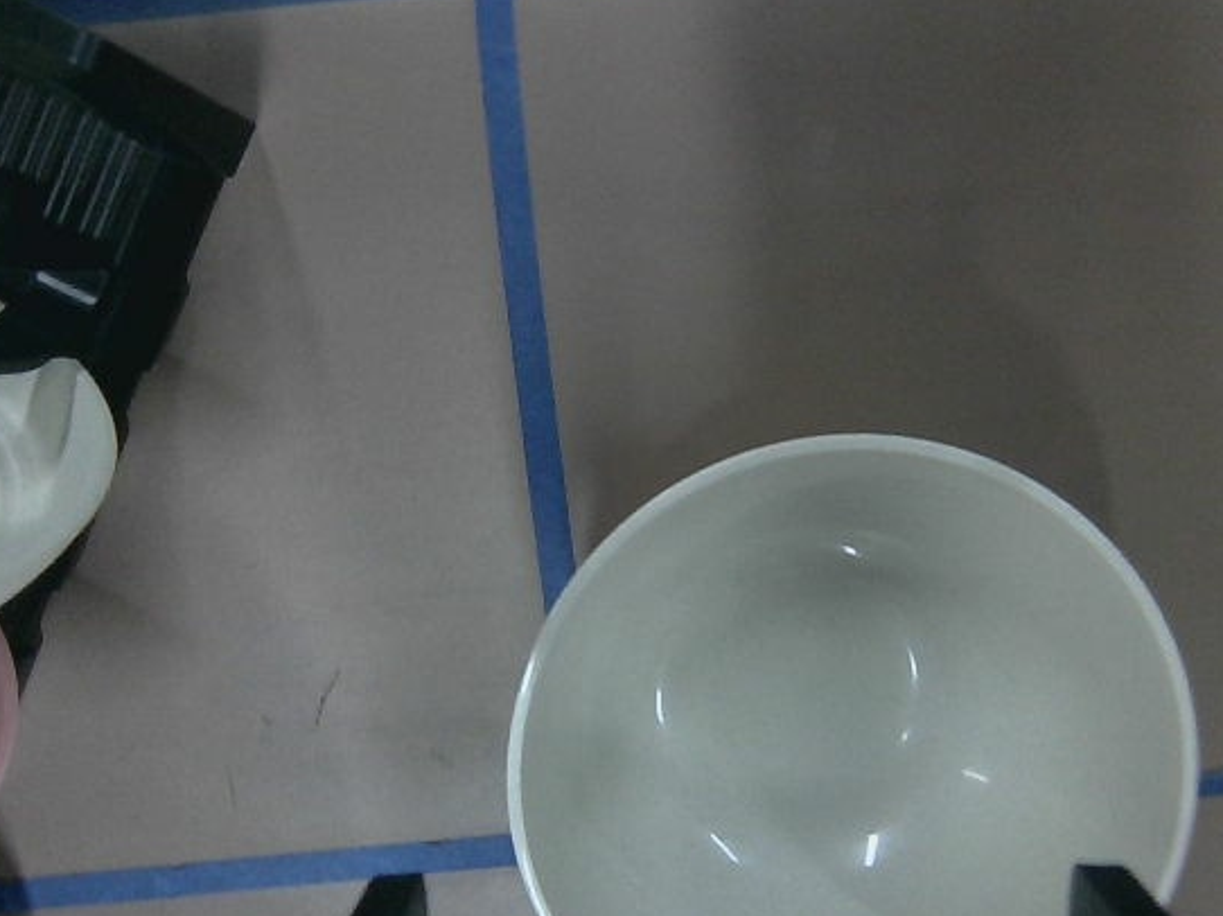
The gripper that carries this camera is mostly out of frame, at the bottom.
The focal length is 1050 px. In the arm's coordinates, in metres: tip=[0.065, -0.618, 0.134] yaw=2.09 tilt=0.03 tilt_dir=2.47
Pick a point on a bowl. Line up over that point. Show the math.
Bowl: pixel (858, 687)
Going straight down, the gripper lands at: (695, 670)
Offset right in the picture ≈ 0.046 m
Offset up in the picture ≈ -0.007 m
Picture right, in the arm's axes = (cos(yaw), sin(yaw)) = (cos(2.09), sin(2.09)) = (-0.496, 0.868)
Picture up, in the arm's axes = (-sin(yaw), cos(yaw)) = (-0.868, -0.496)
Move = offset right × picture right + offset up × picture up = 0.046 × (-0.496, 0.868) + (-0.007) × (-0.868, -0.496) = (-0.017, 0.043) m
New position = tip + move = (0.065, -0.618) + (-0.017, 0.043) = (0.048, -0.575) m
Length of the move = √((-0.017)² + 0.043²) = 0.046 m
Lined up before moving (within 0.02 m)? 0.046 ≥ 0.02, so no
